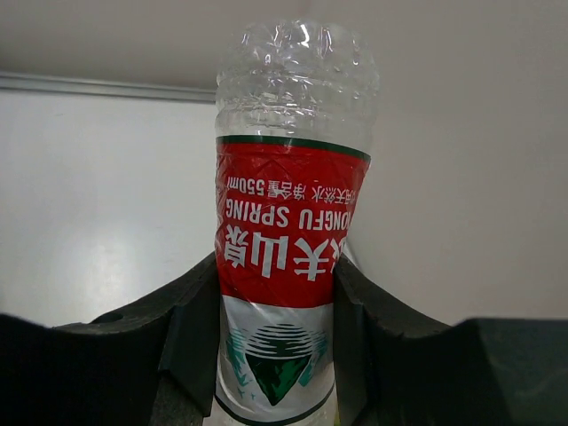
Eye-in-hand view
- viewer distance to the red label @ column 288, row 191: 4.1 inches.
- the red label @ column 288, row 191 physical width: 1.7 inches.
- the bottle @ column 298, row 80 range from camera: 4.1 inches.
